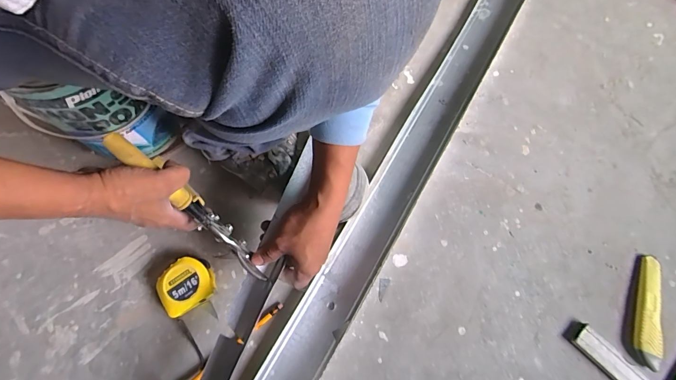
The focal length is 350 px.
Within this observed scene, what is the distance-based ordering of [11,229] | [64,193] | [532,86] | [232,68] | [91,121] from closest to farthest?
1. [232,68]
2. [64,193]
3. [91,121]
4. [11,229]
5. [532,86]

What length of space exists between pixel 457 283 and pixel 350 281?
159 millimetres

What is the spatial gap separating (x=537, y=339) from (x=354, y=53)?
1.689ft

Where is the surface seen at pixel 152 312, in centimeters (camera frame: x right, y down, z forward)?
(-26.4, 17.5, 50.6)

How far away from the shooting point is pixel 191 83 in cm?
15.1

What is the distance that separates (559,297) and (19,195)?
2.119 feet

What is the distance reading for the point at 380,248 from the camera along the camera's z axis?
0.538m

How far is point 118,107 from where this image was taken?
47.5cm

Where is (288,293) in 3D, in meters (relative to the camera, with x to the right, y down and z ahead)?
(-0.071, 0.151, 0.508)

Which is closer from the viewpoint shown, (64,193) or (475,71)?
(64,193)

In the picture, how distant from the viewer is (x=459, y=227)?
1.775ft

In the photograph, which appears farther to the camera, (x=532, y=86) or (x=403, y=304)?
(x=532, y=86)

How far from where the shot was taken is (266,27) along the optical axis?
0.117 metres

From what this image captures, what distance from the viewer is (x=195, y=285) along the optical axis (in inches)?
19.09

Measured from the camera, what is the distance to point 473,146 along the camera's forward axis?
58.8 cm

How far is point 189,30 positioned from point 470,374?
1.705 feet

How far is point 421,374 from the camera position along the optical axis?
0.473 metres

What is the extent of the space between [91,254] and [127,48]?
50.7 cm

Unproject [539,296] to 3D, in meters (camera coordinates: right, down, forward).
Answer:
(0.298, 0.157, 0.507)

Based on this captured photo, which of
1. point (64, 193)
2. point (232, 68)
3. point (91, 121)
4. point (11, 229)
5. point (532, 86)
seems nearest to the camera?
point (232, 68)

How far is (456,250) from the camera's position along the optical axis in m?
0.529

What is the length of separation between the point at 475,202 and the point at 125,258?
1.791 ft

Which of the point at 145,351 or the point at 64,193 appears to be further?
the point at 145,351
